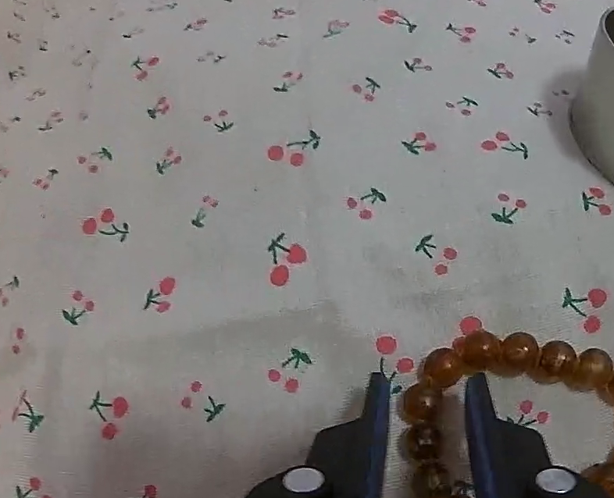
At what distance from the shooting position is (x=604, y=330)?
0.404 ft

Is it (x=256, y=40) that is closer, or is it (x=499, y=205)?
(x=499, y=205)

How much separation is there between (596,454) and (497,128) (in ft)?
0.414

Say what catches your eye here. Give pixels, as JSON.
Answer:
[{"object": "amber bead bracelet", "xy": [533, 423]}]

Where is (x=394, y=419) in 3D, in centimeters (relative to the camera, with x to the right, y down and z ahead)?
(2.3, 4.8, 12.7)

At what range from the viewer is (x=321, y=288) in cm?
14.8

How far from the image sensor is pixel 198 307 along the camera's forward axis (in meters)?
0.154

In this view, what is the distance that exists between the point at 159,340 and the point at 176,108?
9.9 centimetres

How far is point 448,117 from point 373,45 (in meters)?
0.055

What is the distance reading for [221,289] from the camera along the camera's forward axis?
0.509ft

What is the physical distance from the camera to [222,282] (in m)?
0.157

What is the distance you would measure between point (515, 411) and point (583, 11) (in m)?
0.243

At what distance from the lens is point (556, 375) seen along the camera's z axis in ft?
0.395

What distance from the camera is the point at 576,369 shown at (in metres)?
0.119

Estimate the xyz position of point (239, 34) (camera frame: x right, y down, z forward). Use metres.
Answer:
(-0.038, -0.105, 0.222)

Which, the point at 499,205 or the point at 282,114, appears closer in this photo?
the point at 499,205

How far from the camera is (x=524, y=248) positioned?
0.143m

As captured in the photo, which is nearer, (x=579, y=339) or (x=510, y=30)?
(x=579, y=339)
